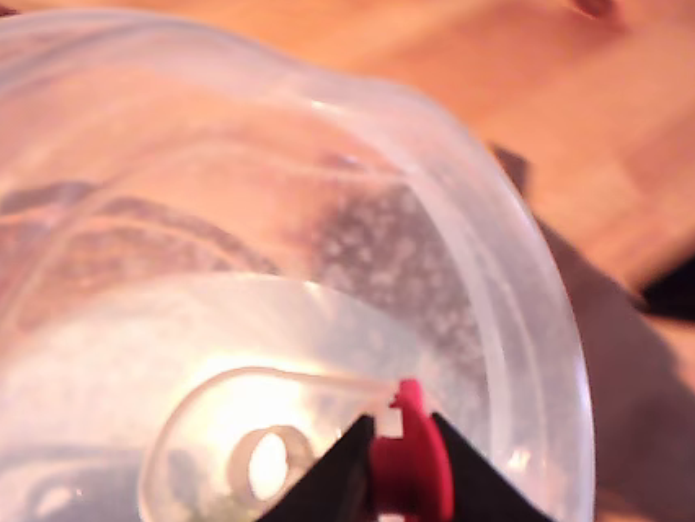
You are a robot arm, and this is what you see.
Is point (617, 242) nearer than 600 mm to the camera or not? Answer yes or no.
Yes.
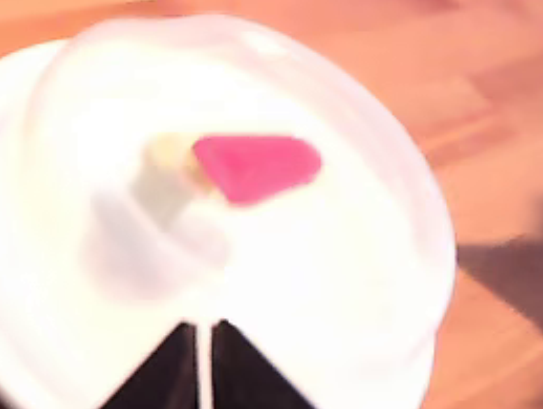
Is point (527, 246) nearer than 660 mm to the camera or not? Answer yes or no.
Yes.
